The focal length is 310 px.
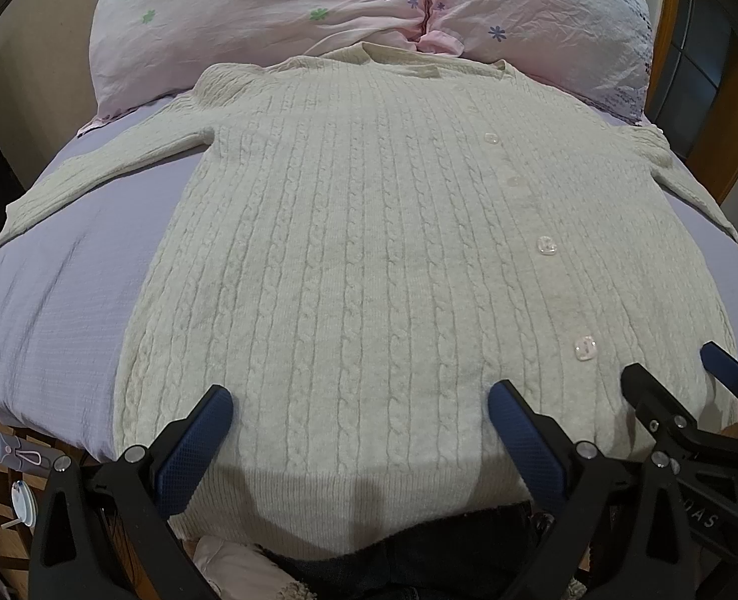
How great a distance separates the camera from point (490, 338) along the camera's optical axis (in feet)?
0.362

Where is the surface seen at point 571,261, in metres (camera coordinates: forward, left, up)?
(0.130, -0.102, 0.019)

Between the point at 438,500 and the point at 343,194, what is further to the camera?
the point at 343,194

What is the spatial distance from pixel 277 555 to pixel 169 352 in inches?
3.67

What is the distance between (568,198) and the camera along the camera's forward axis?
0.520 feet

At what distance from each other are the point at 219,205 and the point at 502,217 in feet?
0.507

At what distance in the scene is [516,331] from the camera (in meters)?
0.111

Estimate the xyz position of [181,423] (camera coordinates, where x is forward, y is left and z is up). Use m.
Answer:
(0.074, 0.056, -0.037)

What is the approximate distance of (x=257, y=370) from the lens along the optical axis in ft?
0.346

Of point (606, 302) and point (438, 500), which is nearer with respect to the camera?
point (438, 500)

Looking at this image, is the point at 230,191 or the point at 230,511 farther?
the point at 230,191

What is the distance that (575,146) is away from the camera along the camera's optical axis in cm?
20.0

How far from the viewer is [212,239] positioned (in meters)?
0.139

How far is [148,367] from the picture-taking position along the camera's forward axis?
10.4 cm

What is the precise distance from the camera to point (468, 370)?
104 mm

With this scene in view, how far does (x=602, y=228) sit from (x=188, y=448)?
0.225m

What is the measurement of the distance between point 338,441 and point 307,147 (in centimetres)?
17.3
